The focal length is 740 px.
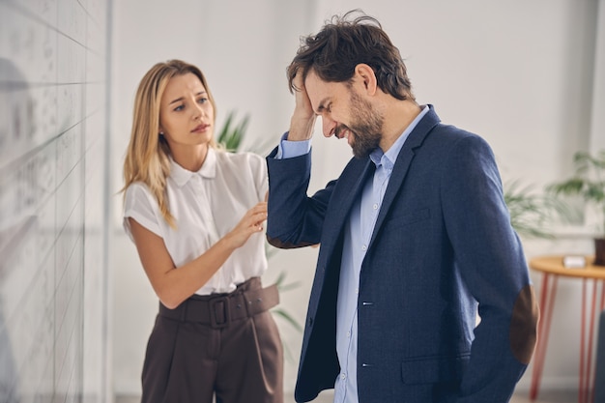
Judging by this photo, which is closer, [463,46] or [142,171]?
[142,171]

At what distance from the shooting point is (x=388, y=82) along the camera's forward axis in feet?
5.18

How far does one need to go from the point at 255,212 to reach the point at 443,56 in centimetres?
253

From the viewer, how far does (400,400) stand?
1472 mm

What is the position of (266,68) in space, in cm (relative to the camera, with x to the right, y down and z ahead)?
(-20, -74, 411)

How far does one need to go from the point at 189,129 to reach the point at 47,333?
1.36m

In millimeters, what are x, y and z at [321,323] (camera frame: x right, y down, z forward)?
(44, 281, 1703)

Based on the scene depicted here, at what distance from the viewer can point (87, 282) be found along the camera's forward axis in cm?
190

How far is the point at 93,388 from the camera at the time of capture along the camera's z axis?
87.3 inches

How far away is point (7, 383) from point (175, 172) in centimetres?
167

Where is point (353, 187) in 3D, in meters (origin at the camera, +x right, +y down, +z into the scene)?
(0.12, -0.03, 1.68)

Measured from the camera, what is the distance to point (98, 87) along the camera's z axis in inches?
89.6

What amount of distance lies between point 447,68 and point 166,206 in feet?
8.15

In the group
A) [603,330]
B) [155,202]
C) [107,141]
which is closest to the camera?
[155,202]

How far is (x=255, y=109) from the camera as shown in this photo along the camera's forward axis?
4.13 metres

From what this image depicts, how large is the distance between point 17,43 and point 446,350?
41.1 inches

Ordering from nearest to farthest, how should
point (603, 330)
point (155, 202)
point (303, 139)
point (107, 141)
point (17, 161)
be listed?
point (17, 161)
point (303, 139)
point (155, 202)
point (107, 141)
point (603, 330)

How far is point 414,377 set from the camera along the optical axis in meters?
1.46

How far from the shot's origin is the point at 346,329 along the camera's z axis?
1.65 metres

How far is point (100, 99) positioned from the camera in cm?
240

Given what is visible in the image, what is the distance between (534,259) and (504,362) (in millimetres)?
3106

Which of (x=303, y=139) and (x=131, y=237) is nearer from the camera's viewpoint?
(x=303, y=139)

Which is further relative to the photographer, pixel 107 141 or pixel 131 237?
pixel 107 141
